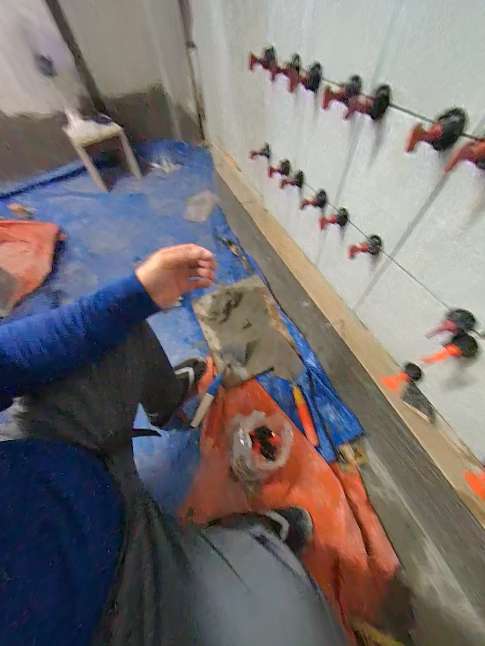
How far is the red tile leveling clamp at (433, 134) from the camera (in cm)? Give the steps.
Endpoints: (405, 149), (467, 119)
True size: about 6.8 cm
Apparent size = sqrt((467 - 405)^2 + (149 - 119)^2) = 69 px
Focal length: about 220 px
Depth = focal length * true size / apparent size = 220 * 6.8 / 69 = 21.7 cm
